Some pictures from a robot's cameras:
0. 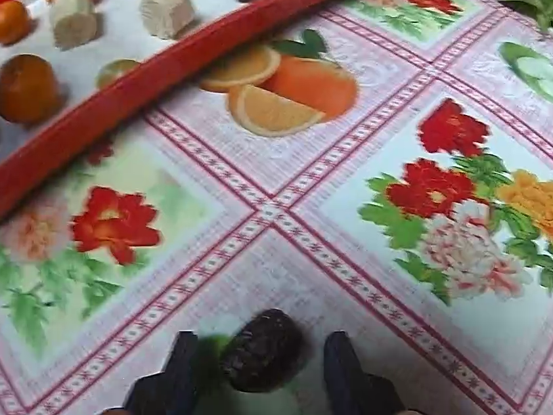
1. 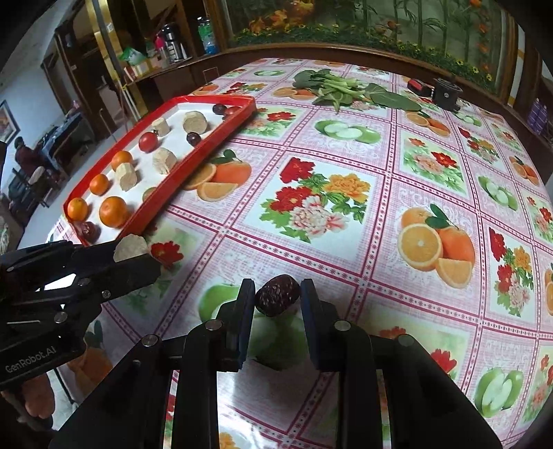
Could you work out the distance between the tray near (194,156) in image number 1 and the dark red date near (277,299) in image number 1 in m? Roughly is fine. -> It's about 0.18 metres.
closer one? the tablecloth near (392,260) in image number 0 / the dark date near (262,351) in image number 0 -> The dark date is closer to the camera.
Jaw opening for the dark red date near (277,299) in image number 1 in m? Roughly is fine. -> 0.03 metres
